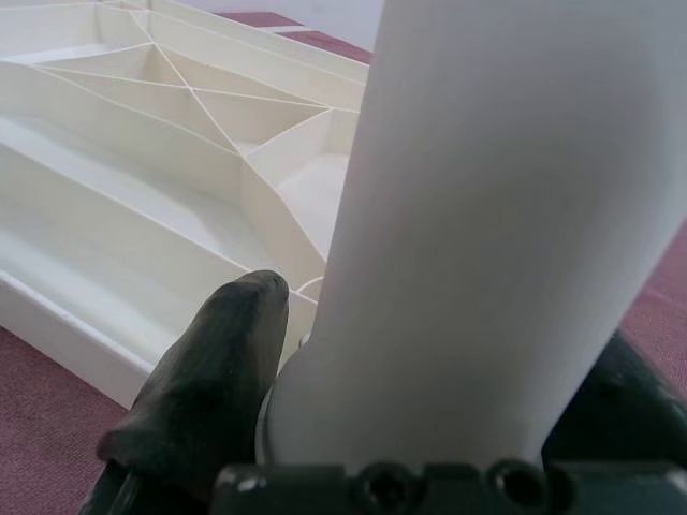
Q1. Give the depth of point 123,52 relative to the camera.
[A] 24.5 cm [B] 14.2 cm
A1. A

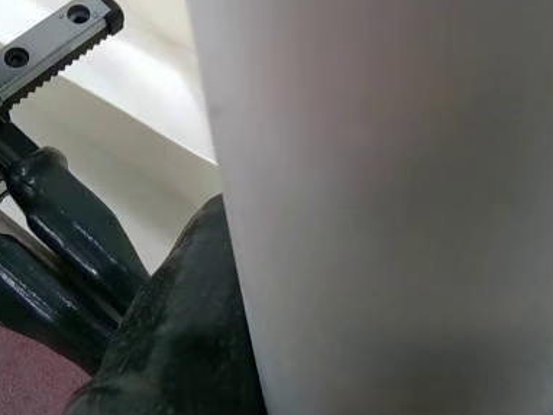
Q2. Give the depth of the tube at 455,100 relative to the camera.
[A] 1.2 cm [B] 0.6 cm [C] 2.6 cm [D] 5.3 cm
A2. D

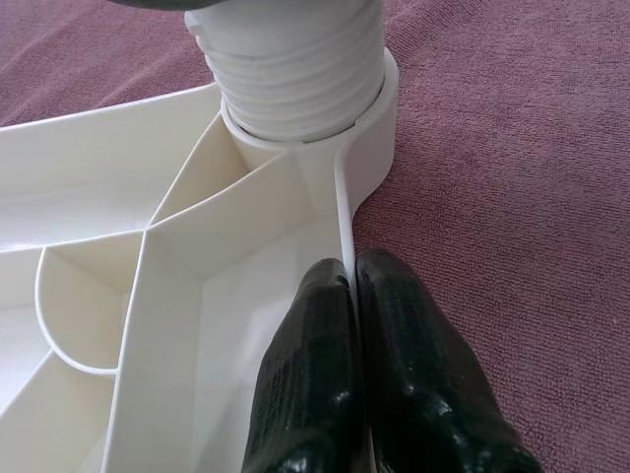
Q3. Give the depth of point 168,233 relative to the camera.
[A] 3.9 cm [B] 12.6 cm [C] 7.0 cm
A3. B

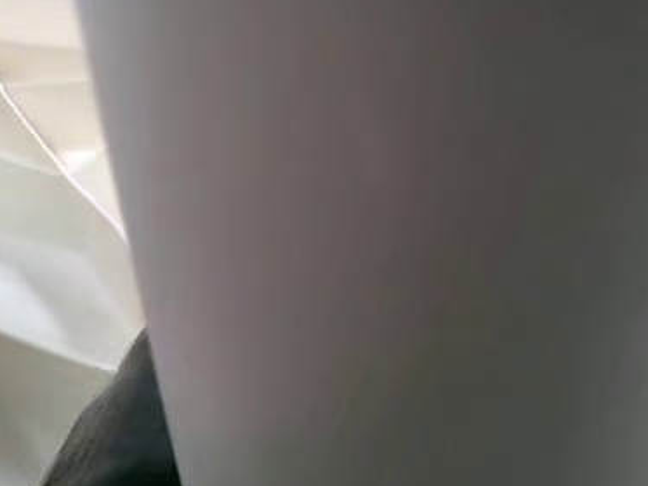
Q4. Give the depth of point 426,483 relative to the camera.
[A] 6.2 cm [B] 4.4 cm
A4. A

